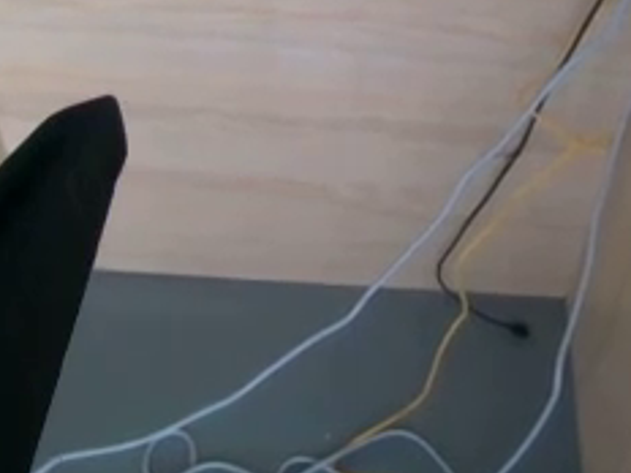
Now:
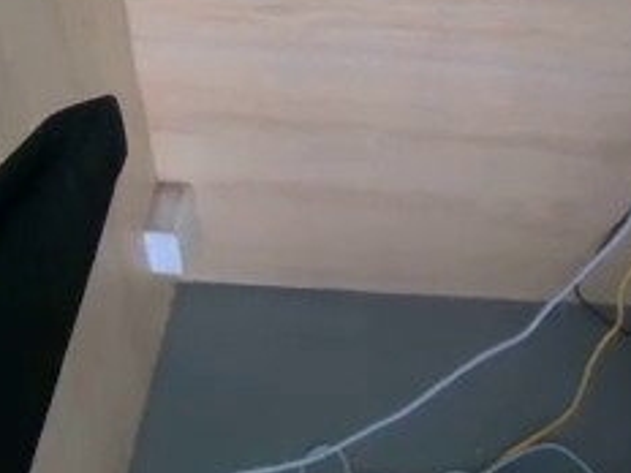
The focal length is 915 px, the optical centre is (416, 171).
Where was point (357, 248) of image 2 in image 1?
[219, 233]
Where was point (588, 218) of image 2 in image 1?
[442, 205]
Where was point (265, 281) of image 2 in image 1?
[134, 265]
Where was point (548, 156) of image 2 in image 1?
[390, 141]
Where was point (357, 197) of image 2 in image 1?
[209, 180]
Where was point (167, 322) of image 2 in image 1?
hidden
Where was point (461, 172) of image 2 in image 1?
[307, 157]
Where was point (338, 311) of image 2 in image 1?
[205, 295]
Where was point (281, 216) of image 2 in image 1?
[138, 199]
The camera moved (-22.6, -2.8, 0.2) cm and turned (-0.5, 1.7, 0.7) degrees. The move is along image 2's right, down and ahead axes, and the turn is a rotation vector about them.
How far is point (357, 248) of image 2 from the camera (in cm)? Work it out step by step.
In image 1: (219, 233)
Lens distortion: small
Corrected for the turn = (219, 233) rotated by (0.5, -1.7, -0.7) degrees = (191, 228)
Parallax in x = 191 − 357 = -166 px
Pixels from centre = 191 − 416 = -225 px
Depth = (focal length × move right − pixels from centre × move ahead) / parallax = (915 × (-22.6) − (-225) × 0.2) / (-166) = (-20679 − (-45)) / (-166) = -20634 / (-166) = 124.3 cm
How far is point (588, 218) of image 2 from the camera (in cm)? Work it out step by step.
In image 1: (442, 205)
Lens distortion: small
Corrected for the turn = (442, 205) rotated by (0.5, -1.7, -0.7) degrees = (415, 197)
Parallax in x = 415 − 588 = -173 px
Pixels from centre = 415 − 416 = -1 px
Depth = (focal length × move right − pixels from centre × move ahead) / parallax = (915 × (-22.6) − (-1) × 0.2) / (-173) = (-20679 − (-0.2)) / (-173) = -20678.8 / (-173) = 119.5 cm
